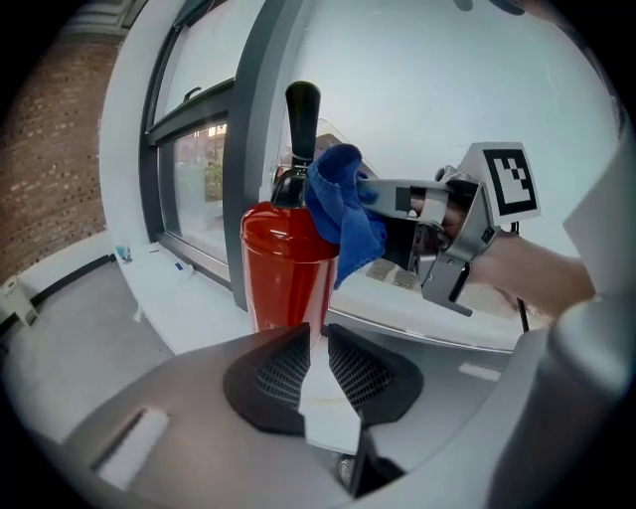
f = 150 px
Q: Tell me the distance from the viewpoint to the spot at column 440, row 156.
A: Somewhere near 23.6cm.
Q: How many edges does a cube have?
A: Twelve edges
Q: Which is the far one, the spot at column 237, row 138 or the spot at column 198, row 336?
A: That would be the spot at column 198, row 336.
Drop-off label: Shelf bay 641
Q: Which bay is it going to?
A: Bay 641
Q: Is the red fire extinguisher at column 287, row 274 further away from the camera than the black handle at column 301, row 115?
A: yep
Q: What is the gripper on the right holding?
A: A blue cloth
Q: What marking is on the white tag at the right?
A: It has a black-and-white square pattern like a fiducial marker.
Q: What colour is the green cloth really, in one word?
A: Blue
